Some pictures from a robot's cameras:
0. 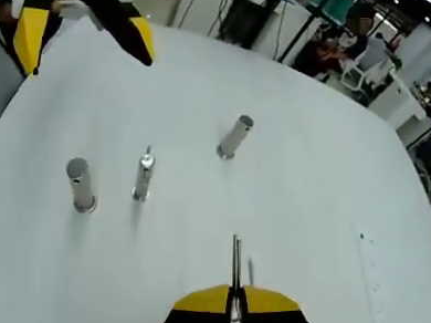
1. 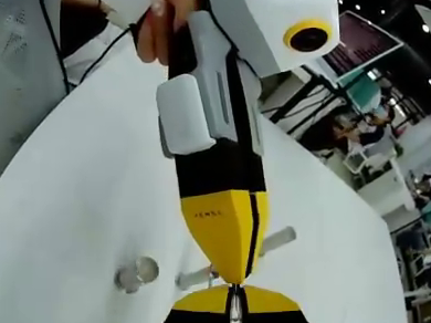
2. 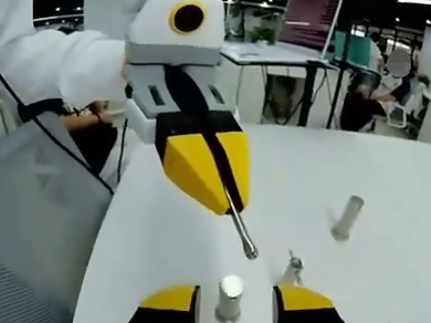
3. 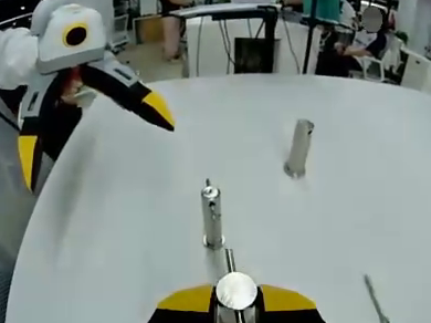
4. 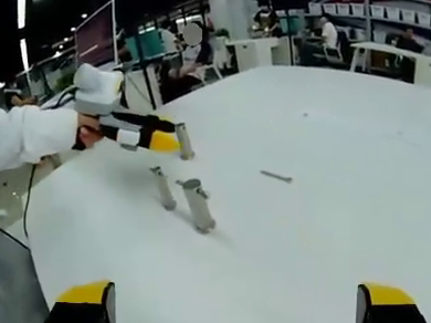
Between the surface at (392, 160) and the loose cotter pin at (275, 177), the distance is 0.204 meters.
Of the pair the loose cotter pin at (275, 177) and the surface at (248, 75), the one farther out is the surface at (248, 75).
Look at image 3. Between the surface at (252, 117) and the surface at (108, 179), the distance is 0.237 meters.
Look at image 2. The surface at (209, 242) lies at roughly 0.276 meters from the camera.
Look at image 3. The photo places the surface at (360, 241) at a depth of 0.186 meters.
